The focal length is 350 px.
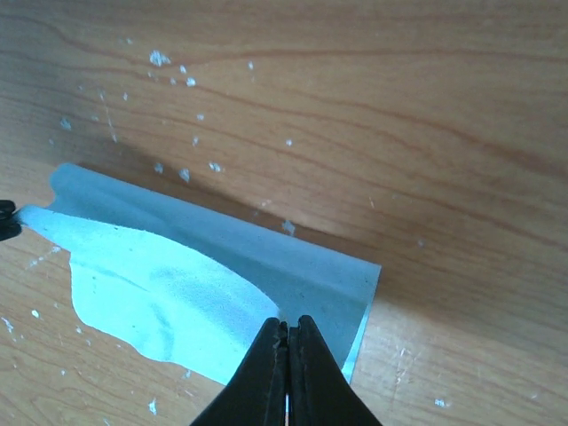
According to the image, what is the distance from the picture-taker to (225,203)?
0.127 meters

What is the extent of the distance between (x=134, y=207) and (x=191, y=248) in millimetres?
31

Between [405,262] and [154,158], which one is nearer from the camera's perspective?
[405,262]

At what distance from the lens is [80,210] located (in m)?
0.143

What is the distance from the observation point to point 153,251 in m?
0.129

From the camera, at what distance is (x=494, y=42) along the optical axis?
9.0 cm

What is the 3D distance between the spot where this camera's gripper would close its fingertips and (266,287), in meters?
0.028

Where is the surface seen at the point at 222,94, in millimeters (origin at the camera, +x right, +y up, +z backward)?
(-21, 40, -120)

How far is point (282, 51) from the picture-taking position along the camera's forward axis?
110 mm

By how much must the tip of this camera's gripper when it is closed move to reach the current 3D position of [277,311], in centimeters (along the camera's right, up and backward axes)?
(-0.4, -0.2, -2.3)

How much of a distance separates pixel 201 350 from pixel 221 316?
0.071 ft

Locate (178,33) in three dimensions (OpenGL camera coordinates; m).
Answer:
(-0.037, 0.063, -0.122)

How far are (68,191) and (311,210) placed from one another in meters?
0.106

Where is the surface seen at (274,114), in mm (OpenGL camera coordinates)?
(-3, 32, -115)

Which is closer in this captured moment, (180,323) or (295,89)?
(295,89)

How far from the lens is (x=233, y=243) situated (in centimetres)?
12.6

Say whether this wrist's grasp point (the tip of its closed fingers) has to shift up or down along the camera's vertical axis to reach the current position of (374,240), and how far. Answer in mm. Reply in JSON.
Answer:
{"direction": "up", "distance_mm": 23}

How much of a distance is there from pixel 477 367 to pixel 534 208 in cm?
5.1

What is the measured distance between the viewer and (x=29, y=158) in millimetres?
160

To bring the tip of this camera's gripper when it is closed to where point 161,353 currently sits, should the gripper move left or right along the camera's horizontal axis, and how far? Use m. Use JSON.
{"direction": "left", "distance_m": 0.053}

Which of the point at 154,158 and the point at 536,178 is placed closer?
the point at 536,178

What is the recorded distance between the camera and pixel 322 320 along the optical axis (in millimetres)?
115

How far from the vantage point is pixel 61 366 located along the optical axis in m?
0.178

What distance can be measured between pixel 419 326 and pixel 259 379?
0.224 feet
